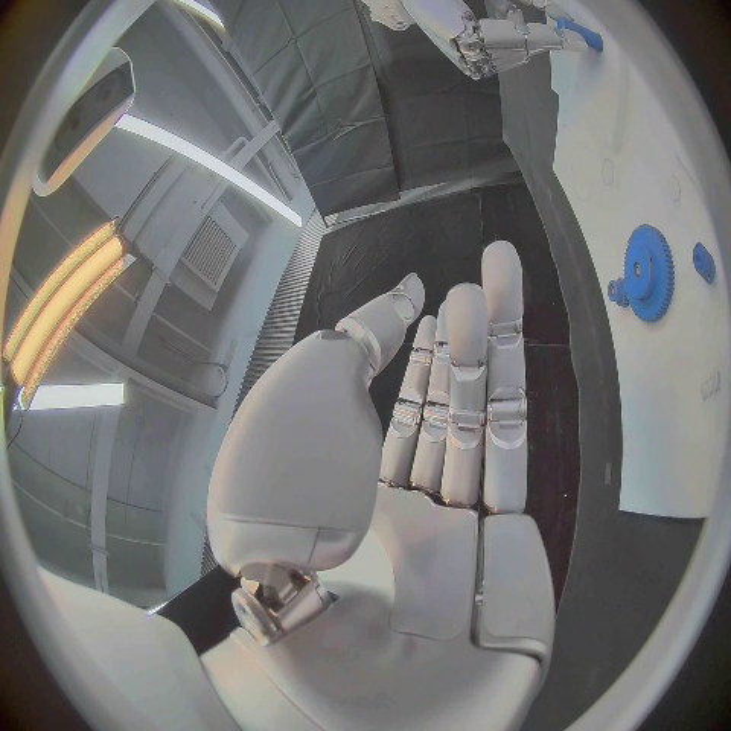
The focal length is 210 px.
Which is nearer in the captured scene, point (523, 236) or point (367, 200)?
point (523, 236)

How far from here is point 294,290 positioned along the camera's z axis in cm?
134.0

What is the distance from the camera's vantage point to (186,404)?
1.211 metres

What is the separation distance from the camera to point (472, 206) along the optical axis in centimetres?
88.6

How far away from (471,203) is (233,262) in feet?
6.731

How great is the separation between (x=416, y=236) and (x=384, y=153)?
470 millimetres

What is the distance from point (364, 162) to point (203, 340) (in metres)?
1.752

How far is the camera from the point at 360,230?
1230mm

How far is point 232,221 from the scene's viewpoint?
1.602 metres

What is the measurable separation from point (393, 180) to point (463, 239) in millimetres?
587

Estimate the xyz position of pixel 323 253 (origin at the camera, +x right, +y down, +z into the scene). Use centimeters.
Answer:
(-32.0, -63.1, 133.4)

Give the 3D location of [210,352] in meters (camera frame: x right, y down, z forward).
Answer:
(-1.456, -0.103, 1.561)

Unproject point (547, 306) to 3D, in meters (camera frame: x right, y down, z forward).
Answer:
(0.679, -0.182, 0.600)

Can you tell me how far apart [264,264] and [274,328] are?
2.715 ft

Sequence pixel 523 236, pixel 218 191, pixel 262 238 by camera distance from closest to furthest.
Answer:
1. pixel 523 236
2. pixel 218 191
3. pixel 262 238

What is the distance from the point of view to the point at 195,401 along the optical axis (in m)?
1.244

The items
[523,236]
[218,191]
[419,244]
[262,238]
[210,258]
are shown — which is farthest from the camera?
[262,238]

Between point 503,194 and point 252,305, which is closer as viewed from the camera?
point 503,194

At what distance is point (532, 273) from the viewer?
656mm

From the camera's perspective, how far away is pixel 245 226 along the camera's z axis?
177.1cm

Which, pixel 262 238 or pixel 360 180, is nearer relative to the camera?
pixel 360 180

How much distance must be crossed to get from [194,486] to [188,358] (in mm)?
874

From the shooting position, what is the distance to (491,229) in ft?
2.612
